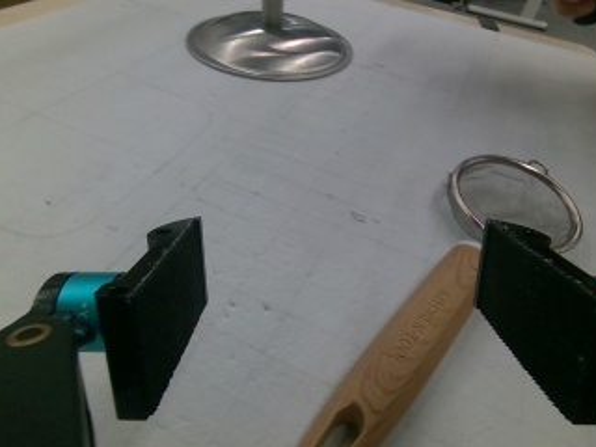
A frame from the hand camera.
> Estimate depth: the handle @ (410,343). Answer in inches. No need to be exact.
6 inches.
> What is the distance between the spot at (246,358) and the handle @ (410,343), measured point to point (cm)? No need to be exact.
6 centimetres.
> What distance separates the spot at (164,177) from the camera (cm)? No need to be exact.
22 centimetres.
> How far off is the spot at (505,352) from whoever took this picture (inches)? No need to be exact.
6 inches.
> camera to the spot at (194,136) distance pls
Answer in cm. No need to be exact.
25 centimetres.
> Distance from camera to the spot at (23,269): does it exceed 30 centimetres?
No.
